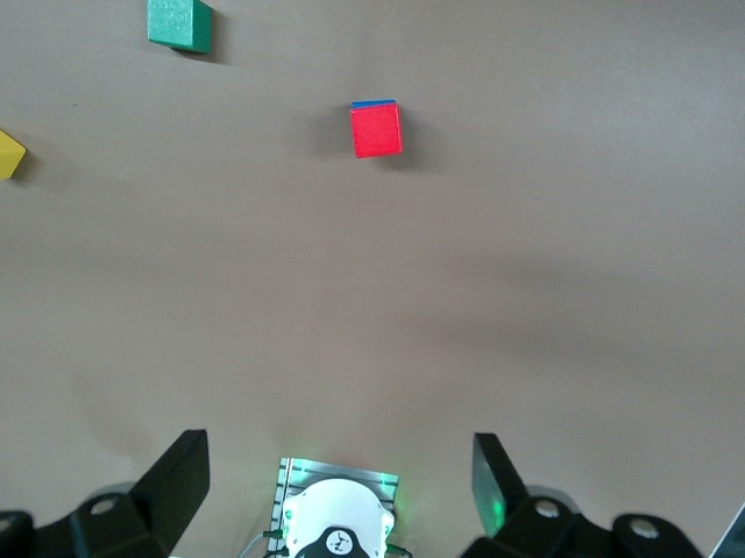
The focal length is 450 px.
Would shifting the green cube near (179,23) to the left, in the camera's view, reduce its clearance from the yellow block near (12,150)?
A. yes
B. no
A. yes
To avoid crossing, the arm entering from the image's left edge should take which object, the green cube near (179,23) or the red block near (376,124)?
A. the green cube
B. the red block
A. the green cube
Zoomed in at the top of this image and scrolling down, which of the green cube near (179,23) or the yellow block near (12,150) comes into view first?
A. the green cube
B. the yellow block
A. the green cube
